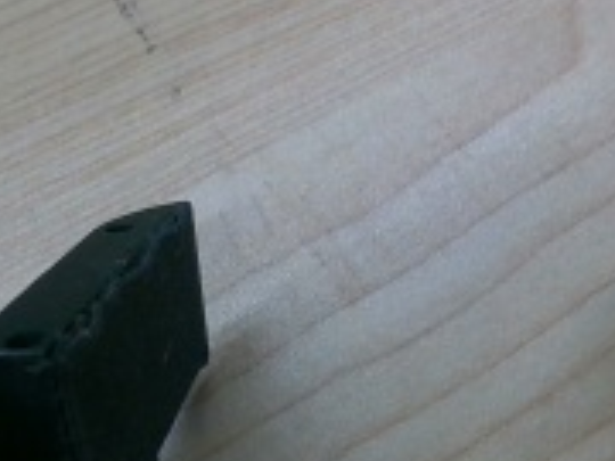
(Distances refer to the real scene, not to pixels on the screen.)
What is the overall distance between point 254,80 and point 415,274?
45 mm

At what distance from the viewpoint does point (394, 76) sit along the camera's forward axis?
0.426 ft

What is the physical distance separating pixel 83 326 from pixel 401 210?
6.0 centimetres

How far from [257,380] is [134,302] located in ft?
0.110

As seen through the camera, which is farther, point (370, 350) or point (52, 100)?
point (52, 100)

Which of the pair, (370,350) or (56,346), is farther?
(370,350)

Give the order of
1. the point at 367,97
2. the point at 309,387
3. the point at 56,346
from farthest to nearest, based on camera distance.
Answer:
1. the point at 367,97
2. the point at 309,387
3. the point at 56,346

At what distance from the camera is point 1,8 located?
14.3 centimetres

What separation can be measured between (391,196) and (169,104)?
4.1 centimetres

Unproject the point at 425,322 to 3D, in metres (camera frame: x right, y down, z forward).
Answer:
(0.018, 0.014, 0.110)

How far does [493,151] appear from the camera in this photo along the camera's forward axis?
12.1 centimetres

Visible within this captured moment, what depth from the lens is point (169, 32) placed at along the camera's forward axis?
0.138 m

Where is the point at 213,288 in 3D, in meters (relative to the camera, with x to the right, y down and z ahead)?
(-0.014, 0.009, 0.116)

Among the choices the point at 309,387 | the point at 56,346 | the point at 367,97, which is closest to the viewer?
the point at 56,346

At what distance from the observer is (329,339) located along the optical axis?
0.362 feet

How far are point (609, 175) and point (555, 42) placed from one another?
2.8 centimetres

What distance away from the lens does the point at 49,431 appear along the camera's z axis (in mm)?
68

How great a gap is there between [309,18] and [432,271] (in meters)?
0.053

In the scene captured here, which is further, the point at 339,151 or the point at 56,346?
the point at 339,151

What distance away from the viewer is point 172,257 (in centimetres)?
9.0

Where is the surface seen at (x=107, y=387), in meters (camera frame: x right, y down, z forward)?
(-0.019, 0.015, 0.074)

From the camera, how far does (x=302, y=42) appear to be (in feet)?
0.441

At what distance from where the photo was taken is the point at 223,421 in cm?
10.7
